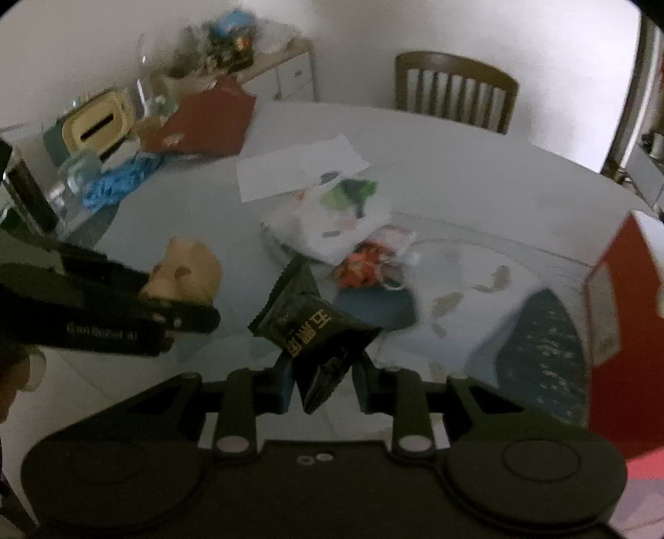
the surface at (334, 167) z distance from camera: 387 millimeters
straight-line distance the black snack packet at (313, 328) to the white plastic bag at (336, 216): 145 millimeters
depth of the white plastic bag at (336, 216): 255 millimeters
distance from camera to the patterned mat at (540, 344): 218 millimeters
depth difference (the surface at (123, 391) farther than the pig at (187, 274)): 34 millimeters
